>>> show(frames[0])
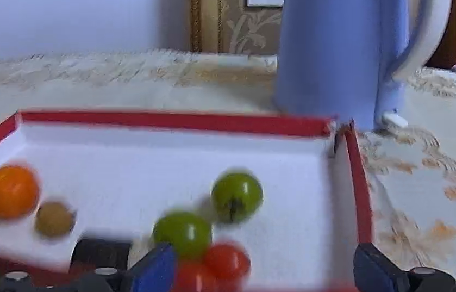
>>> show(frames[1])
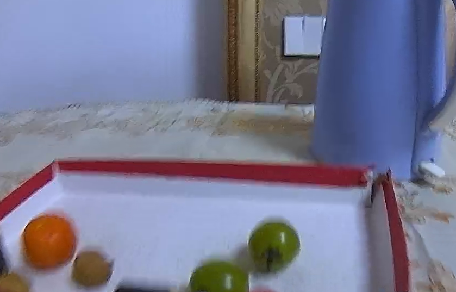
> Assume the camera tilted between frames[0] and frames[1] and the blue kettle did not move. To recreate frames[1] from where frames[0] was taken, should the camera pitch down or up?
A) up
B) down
A)
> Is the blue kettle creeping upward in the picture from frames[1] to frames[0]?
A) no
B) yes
B)
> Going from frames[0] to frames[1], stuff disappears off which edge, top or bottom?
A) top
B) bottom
B)
